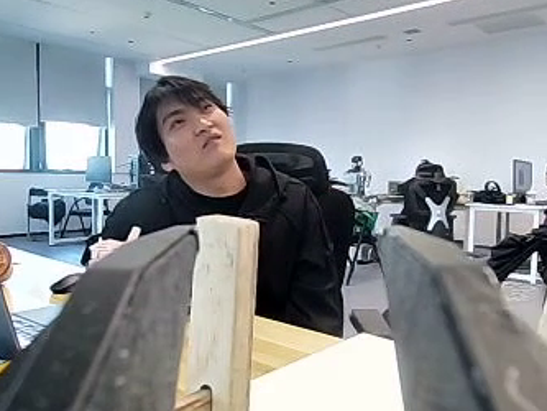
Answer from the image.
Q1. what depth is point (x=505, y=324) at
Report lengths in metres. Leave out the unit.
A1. 0.066

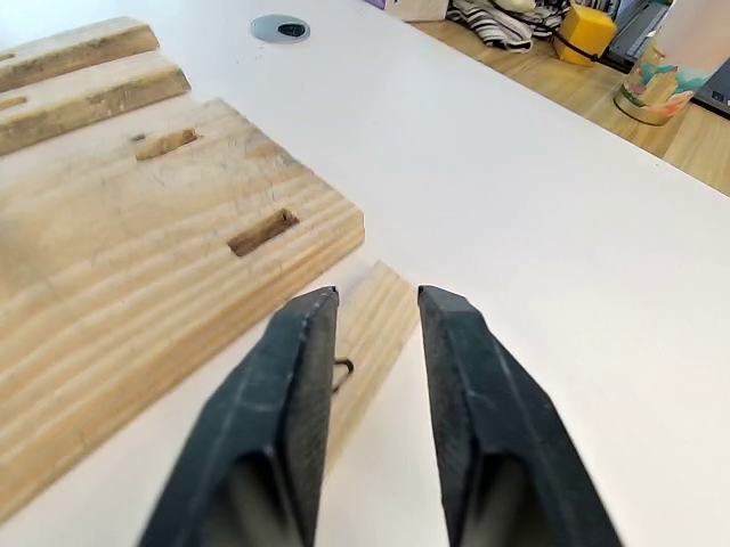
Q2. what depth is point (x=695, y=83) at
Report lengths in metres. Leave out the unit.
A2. 0.326

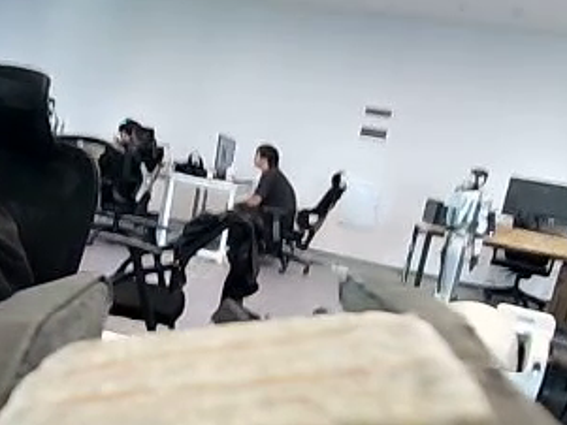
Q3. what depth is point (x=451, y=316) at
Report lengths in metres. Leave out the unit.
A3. 0.089

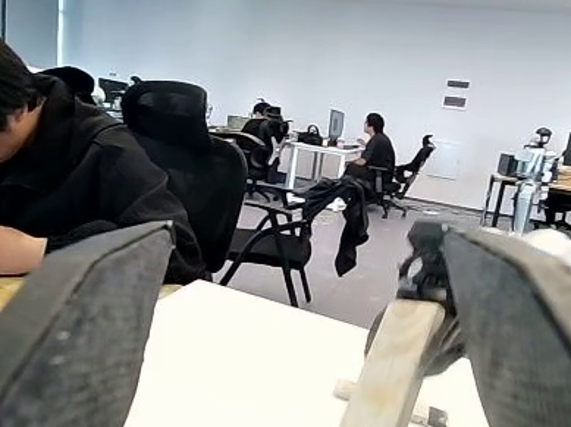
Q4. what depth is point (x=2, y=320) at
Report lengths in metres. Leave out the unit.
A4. 0.061

